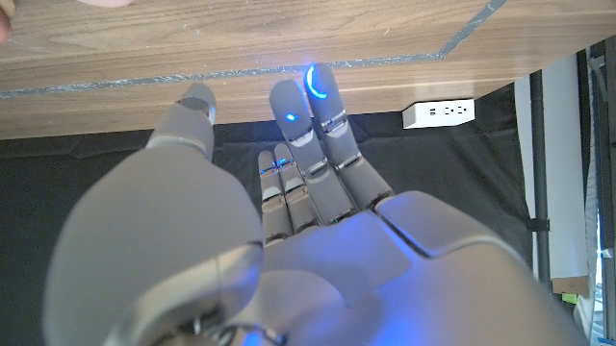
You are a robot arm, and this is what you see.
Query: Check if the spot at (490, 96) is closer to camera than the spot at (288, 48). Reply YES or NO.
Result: NO
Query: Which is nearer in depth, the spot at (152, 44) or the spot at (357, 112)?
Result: the spot at (152, 44)
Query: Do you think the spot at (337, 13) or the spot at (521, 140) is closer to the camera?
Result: the spot at (337, 13)
